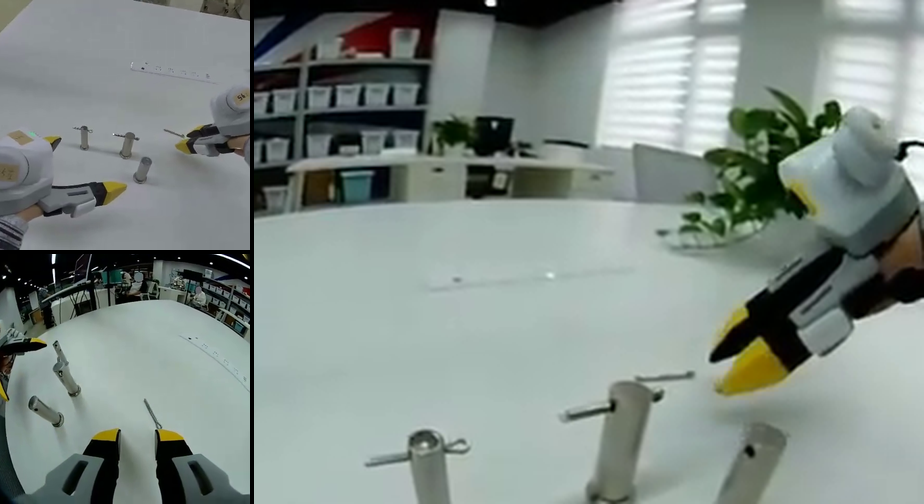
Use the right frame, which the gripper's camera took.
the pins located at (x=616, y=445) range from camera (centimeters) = 18.3
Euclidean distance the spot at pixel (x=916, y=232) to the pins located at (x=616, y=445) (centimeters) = 21.9
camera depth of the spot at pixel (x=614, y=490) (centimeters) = 18.9
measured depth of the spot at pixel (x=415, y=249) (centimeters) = 61.5
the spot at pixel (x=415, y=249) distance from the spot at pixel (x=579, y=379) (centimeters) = 40.4
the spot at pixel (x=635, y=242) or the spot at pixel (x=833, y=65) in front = spot at pixel (x=635, y=242)
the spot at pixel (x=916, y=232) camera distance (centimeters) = 21.8
